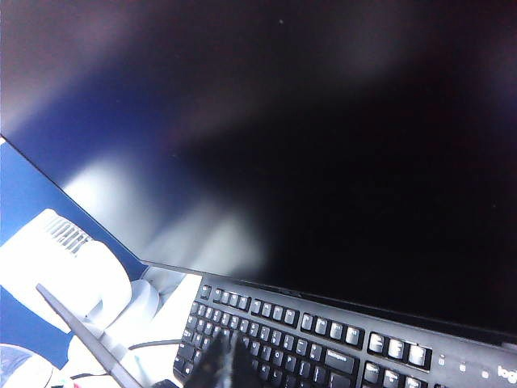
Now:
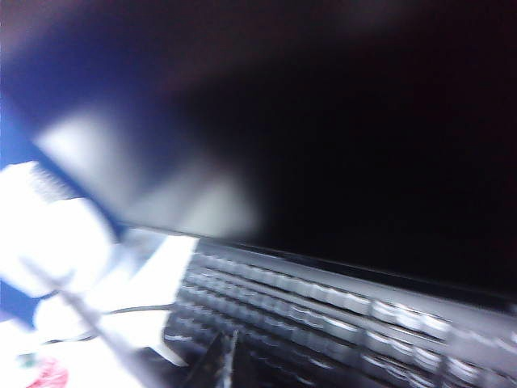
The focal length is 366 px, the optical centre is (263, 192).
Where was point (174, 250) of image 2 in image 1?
[188, 287]
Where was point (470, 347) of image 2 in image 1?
[454, 376]
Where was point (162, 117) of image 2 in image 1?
[163, 172]
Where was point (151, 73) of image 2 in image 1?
[150, 139]
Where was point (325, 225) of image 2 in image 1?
[307, 262]
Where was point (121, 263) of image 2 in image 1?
[139, 299]
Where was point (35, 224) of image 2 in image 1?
[58, 264]
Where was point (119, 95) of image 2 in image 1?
[127, 155]
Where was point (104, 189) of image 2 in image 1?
[119, 231]
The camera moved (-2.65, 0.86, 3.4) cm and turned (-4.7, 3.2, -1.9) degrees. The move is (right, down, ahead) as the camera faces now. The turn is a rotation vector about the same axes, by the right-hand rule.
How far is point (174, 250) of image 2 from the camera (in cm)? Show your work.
Match in image 1: (188, 287)
Lens distortion: small
With the camera's turn undone = (188, 287) rotated by (4.7, -3.2, 1.9) degrees = (165, 254)
Parallax in x = 165 - 174 = -9 px, too small to triangulate
Estimated depth: about 65.1 cm
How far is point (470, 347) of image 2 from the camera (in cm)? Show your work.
Match in image 1: (454, 376)
Lens distortion: small
With the camera's turn undone = (454, 376) rotated by (4.7, -3.2, 1.9) degrees = (417, 341)
Parallax in x = 417 - 470 = -53 px
Pixels from centre = 417 - 263 = 154 px
Depth = (focal length * move right - pixels from centre * move ahead) / parallax = (366 * (-2.65) - 154 * 3.4) / (-53) = (-969.9 - 523.6) / (-53) = -1493.5 / (-53) = 28.2 cm
